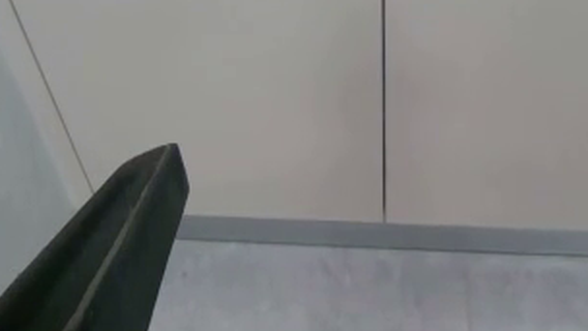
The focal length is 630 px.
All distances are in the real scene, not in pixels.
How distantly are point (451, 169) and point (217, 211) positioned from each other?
0.342 metres

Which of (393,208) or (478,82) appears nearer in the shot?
(478,82)

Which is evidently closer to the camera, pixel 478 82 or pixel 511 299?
pixel 478 82

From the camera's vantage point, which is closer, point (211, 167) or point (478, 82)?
point (478, 82)

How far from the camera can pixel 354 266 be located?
0.985 metres

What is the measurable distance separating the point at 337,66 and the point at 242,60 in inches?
4.32

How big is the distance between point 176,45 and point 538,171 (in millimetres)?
468

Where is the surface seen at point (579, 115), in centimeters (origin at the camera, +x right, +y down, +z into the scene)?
(33.5, -6.0, 70.0)

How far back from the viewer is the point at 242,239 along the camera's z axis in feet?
3.417

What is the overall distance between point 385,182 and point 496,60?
23.2cm

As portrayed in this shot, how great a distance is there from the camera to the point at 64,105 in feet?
2.726

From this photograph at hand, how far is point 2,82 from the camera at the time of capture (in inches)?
31.09

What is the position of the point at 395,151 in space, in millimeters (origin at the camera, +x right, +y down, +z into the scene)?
(130, -18, 790)

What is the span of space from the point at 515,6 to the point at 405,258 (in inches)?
18.77

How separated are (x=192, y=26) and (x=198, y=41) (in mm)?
20

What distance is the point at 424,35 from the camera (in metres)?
0.670

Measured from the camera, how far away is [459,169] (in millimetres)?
791

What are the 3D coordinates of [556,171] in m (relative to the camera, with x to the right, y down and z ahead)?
(0.335, 0.006, 0.764)

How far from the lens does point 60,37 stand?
76.0 centimetres

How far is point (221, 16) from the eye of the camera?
2.297 feet

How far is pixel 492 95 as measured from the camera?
0.704m
